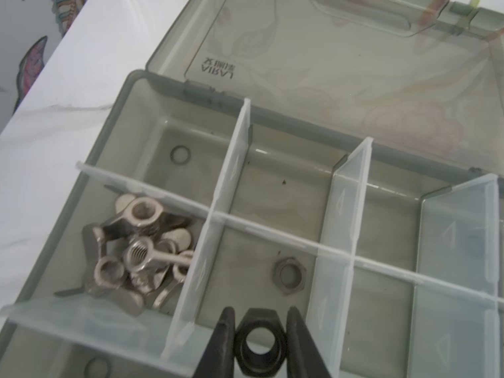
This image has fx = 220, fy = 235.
Reading across the image the way English is read, which one comes later, the box lid or the flat hex nut at [289, 275]?
=> The box lid.
To correct an aim that landed on the flat hex nut at [289, 275] when the box lid was the target, which way in the image should it move, left or right?
=> Right.
